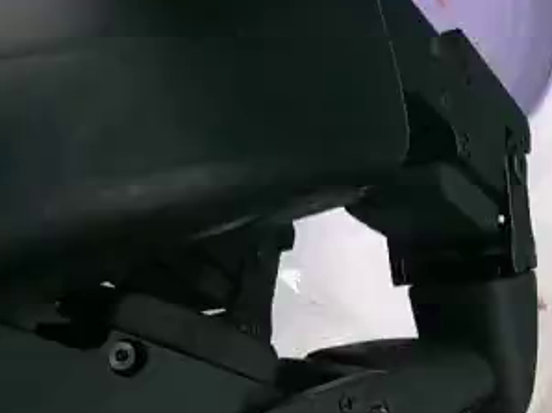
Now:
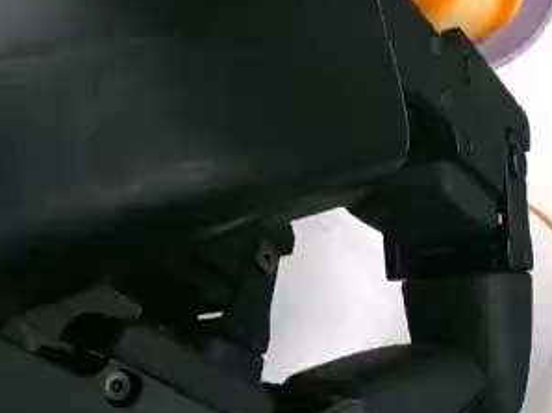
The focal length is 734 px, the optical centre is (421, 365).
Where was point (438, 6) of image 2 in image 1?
hidden
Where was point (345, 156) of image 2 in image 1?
on the gripper
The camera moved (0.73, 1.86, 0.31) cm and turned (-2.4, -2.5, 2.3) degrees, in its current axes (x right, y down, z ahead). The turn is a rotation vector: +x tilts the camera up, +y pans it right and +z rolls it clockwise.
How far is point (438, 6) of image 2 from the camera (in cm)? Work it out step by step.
Same point in image 1: hidden, so can't triangulate
Depth by eye ≈ 27.0 cm
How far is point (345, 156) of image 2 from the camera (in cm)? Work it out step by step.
Same point in image 1: it moves with the camera, so can't triangulate
Depth by eye ≈ 7.9 cm
